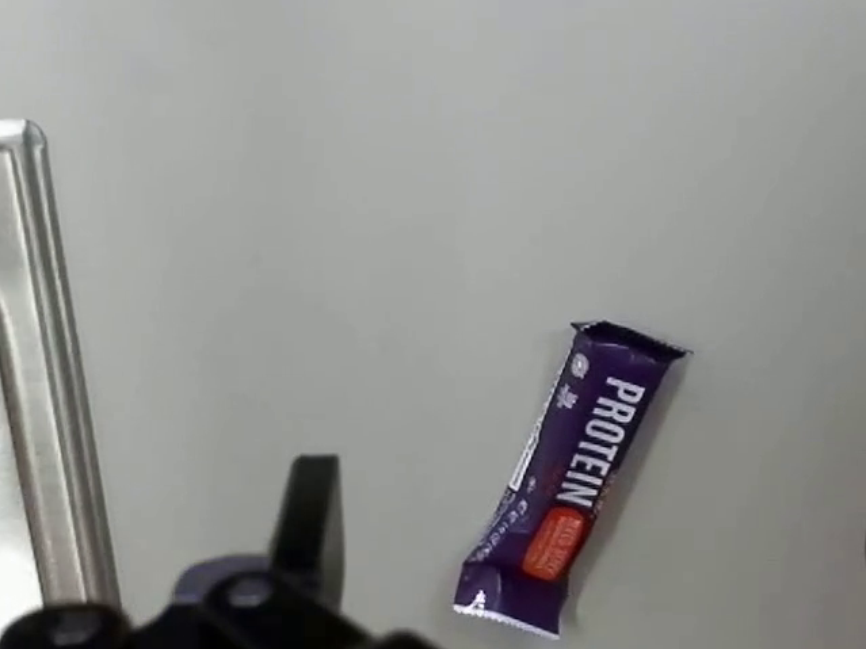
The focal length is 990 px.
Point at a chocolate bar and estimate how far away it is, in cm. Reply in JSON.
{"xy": [511, 588], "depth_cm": 42.6}
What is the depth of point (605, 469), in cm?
40.7
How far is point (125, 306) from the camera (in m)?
0.404
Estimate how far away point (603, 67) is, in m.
0.371
